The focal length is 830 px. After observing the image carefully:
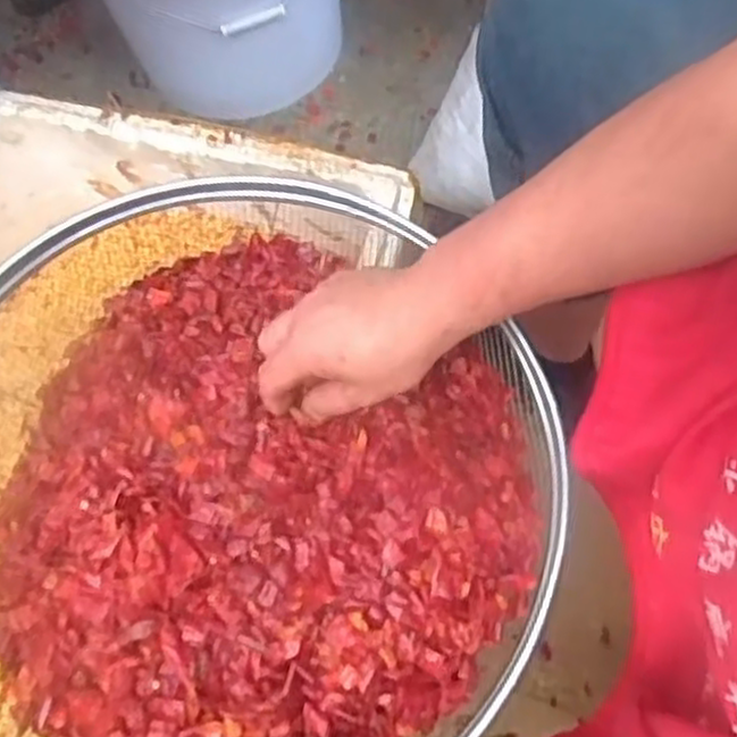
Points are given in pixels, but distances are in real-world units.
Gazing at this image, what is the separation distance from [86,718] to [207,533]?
0.361 feet

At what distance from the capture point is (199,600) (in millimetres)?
508

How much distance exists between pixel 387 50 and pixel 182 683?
888mm

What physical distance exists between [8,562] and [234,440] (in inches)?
6.23

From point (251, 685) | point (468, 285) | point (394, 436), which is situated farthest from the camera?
point (394, 436)

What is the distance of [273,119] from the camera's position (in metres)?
1.049

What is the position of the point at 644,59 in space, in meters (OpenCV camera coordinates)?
(0.160, -0.179, 0.451)

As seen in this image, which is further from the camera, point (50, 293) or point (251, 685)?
point (50, 293)

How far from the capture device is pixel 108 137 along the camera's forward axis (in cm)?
74.1

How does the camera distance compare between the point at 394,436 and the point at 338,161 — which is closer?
the point at 394,436

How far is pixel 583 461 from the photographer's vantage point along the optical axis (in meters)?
0.497

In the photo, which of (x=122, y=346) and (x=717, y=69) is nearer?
(x=717, y=69)

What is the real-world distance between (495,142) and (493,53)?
7.0cm

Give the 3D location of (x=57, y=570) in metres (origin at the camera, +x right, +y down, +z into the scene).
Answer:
(-0.185, 0.116, 0.528)

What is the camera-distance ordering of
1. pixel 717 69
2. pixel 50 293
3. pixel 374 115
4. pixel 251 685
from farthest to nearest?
pixel 374 115
pixel 50 293
pixel 251 685
pixel 717 69

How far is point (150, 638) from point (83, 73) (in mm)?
883

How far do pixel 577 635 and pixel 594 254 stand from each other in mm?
510

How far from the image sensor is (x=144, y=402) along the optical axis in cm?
56.2

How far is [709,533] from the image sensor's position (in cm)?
40.7

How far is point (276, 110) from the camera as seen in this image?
3.438ft

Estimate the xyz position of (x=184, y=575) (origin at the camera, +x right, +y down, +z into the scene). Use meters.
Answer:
(-0.106, 0.116, 0.510)

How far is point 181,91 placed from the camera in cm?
102.4

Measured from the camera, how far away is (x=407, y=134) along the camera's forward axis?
103.4 centimetres
